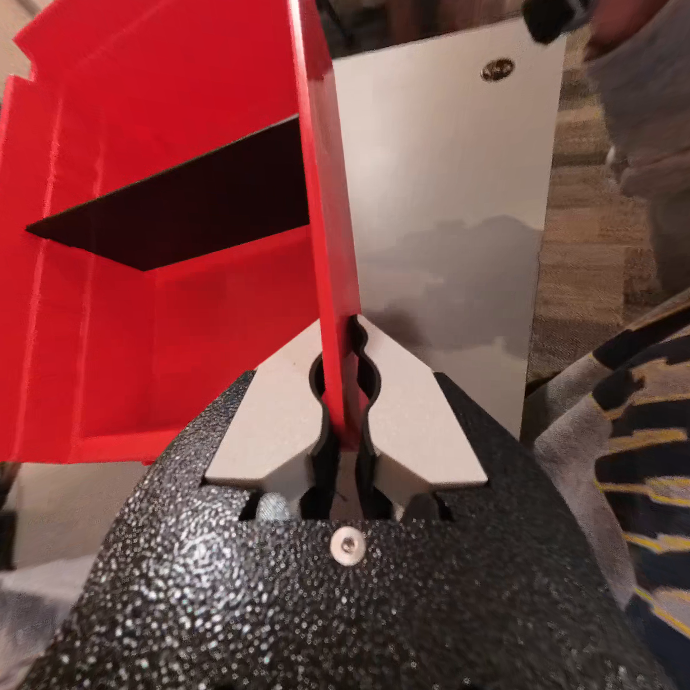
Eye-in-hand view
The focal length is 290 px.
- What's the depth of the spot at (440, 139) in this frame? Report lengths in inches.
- 12.9 in
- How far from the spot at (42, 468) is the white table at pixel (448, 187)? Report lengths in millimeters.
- 611 mm
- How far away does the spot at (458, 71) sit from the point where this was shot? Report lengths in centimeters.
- 34.7 cm
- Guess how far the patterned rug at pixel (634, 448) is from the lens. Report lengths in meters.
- 0.172 m
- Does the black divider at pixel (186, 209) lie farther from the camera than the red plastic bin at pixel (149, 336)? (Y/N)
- N
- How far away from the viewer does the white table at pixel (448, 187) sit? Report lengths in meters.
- 0.308 m
